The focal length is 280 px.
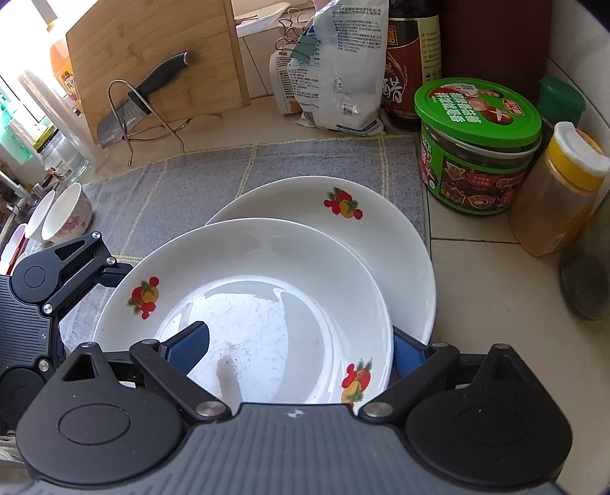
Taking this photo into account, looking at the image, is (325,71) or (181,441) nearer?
(181,441)

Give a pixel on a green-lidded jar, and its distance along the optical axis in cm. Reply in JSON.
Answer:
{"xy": [477, 145], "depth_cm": 14.1}

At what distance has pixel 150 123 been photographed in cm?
33.3

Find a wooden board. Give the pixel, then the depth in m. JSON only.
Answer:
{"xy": [153, 57], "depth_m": 0.258}

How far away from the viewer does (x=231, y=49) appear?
230 millimetres

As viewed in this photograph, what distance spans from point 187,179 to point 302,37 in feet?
0.70

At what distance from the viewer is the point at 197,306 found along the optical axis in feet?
0.56

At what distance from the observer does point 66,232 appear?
317 mm

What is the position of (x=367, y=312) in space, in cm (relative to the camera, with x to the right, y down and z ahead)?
(3.4, 2.5, 13.0)

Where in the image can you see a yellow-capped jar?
[561, 190]

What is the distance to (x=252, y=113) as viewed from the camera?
36.2cm

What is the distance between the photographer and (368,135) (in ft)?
0.86

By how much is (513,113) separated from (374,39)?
124 millimetres

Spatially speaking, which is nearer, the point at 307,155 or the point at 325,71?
the point at 325,71

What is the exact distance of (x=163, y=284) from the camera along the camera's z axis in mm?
168

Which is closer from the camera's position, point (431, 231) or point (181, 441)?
point (181, 441)

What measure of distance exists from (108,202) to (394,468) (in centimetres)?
46.7

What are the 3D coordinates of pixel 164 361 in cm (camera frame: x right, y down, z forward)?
(-3.9, 3.0, 7.5)

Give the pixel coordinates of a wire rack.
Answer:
(141, 103)

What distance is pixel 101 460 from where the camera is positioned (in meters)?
0.03

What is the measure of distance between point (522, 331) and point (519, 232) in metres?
0.08
